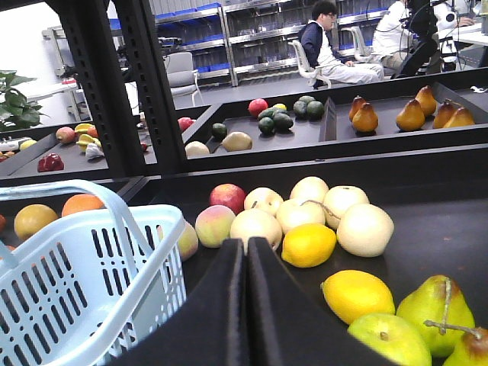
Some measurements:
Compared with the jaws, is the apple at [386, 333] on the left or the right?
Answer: right
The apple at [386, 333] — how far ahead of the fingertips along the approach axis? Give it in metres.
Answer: 0.179
